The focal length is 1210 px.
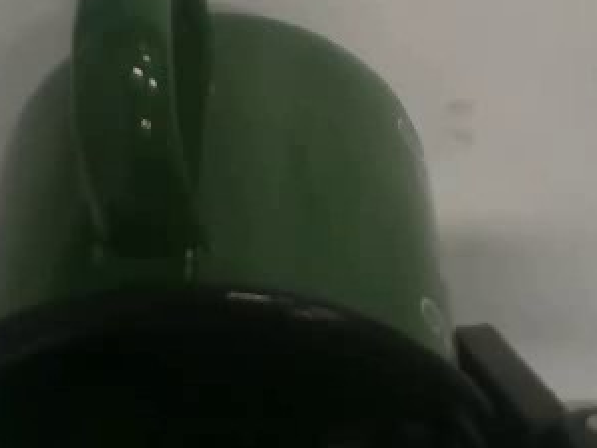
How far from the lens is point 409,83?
235mm

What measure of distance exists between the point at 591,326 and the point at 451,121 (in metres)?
0.056

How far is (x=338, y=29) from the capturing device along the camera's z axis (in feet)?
0.755

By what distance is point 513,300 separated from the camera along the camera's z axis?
0.844 feet

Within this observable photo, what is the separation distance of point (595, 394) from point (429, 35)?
91 mm

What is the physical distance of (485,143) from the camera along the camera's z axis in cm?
24.1

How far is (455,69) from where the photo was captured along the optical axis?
0.767ft

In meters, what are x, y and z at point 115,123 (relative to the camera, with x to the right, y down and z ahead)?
(-0.021, -0.011, 0.136)

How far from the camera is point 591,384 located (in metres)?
0.267

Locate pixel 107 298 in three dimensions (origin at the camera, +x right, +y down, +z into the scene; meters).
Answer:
(-0.021, 0.008, 0.135)

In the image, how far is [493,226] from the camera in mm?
249

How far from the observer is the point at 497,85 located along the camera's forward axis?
235 millimetres

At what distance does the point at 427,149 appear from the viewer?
0.241 meters

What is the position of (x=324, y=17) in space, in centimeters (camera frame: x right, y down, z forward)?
(0.5, -3.9, 22.9)
